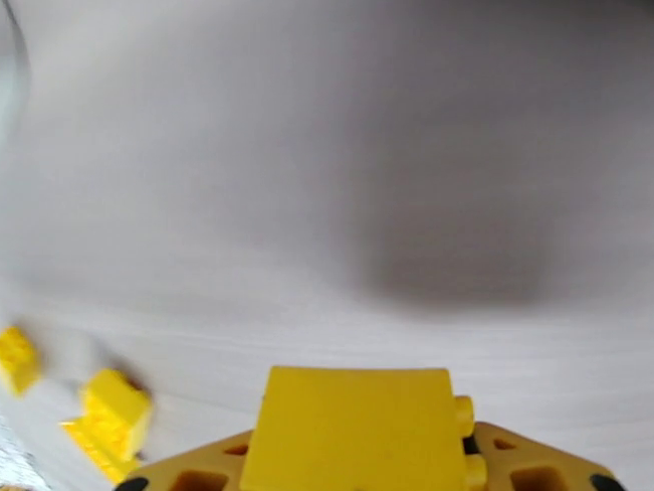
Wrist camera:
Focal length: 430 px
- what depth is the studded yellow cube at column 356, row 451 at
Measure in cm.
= 6.4
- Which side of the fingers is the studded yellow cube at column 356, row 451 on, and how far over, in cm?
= left: 0.5
